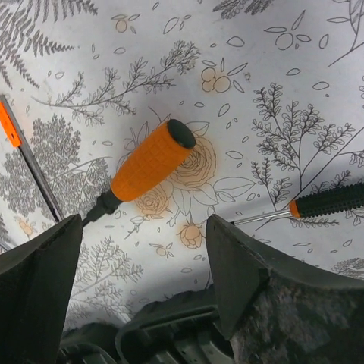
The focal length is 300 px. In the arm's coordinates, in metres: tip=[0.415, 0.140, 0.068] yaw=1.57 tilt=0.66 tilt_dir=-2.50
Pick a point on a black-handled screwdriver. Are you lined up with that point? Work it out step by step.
Black-handled screwdriver: pixel (342, 198)
Where the gripper would land if it went straight down: (181, 184)
Gap right in the image: about 0.091 m
Gap up in the image: about 0.009 m, after correcting for the viewing angle (in raw pixels, the point is below the landing spot)
Image right, in the arm's axes = (cos(yaw), sin(yaw)) = (cos(1.57), sin(1.57)) = (0.001, 1.000)
Image up, in the arm's axes = (-sin(yaw), cos(yaw)) = (-1.000, 0.001)
Move = gap right * image right + gap up * image up = 0.091 * (0.001, 1.000) + 0.009 * (-1.000, 0.001) = (-0.009, 0.091) m
Goal = tip + move = (0.415, 0.140) + (-0.009, 0.091) = (0.406, 0.231) m
Distance to move = sqrt((-0.009)^2 + 0.091^2) = 0.091 m
Lined up (within 0.02 m)? 0.091 >= 0.02, so no
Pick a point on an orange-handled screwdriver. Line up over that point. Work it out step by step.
Orange-handled screwdriver: pixel (150, 161)
Where the gripper would land if it went straight down: (181, 184)
Gap right in the image: about -0.012 m
Gap up in the image: about 0.022 m
Image right, in the arm's axes = (cos(yaw), sin(yaw)) = (cos(1.57), sin(1.57)) = (0.001, 1.000)
Image up, in the arm's axes = (-sin(yaw), cos(yaw)) = (-1.000, 0.001)
Move = gap right * image right + gap up * image up = -0.012 * (0.001, 1.000) + 0.022 * (-1.000, 0.001) = (-0.022, -0.012) m
Goal = tip + move = (0.415, 0.140) + (-0.022, -0.012) = (0.393, 0.128) m
Distance to move = sqrt((-0.022)^2 + (-0.012)^2) = 0.025 m
Lined up to begin with (within 0.02 m)? 0.025 >= 0.02, so no
